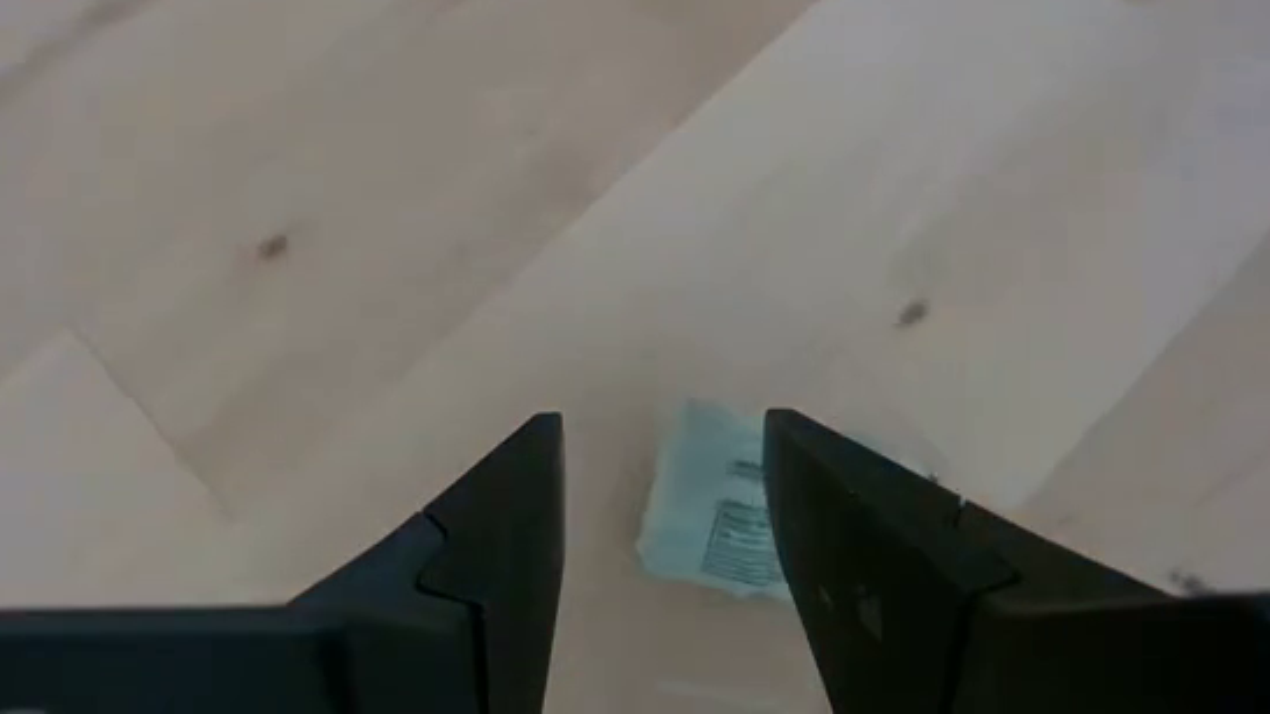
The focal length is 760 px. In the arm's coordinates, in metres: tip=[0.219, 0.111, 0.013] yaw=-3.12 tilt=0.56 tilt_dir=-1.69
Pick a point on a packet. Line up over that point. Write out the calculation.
Packet: pixel (719, 510)
Where the gripper would land: (635, 439)
Error right in the picture ≈ 0.014 m
Error up in the picture ≈ -0.012 m
Picture right, in the arm's axes = (cos(yaw), sin(yaw)) = (cos(-3.12), sin(-3.12)) = (-1.000, -0.022)
Picture up, in the arm's axes = (-sin(yaw), cos(yaw)) = (0.022, -1.000)
Move = error right × picture right + error up × picture up = 0.014 × (-1.000, -0.022) + (-0.012) × (0.022, -1.000) = (-0.014, 0.012) m
Goal = tip + move = (0.219, 0.111) + (-0.014, 0.012) = (0.205, 0.123) m
Distance to move = √((-0.014)² + 0.012²) = 0.018 m
Lined up to begin with (within 0.02 m)? 0.018 < 0.02, so yes
